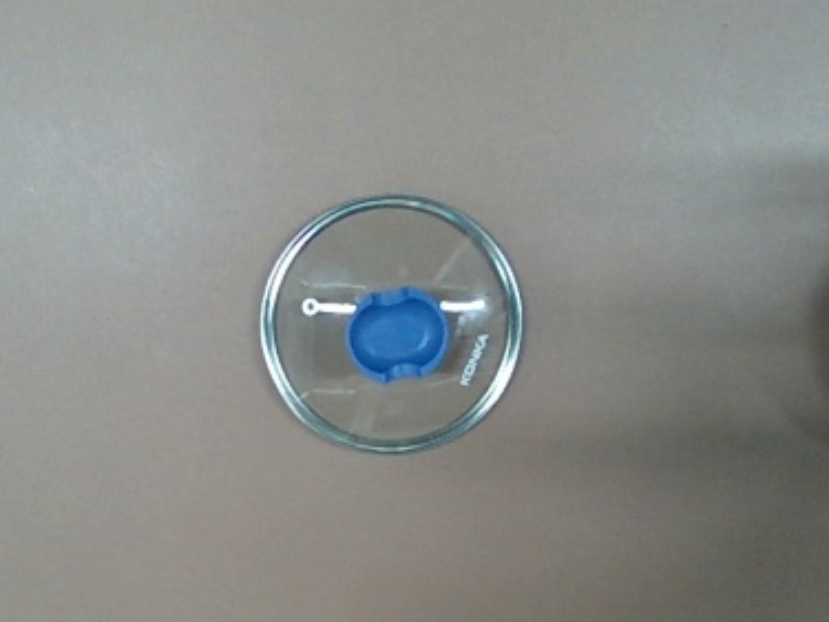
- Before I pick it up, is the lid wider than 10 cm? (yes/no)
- yes
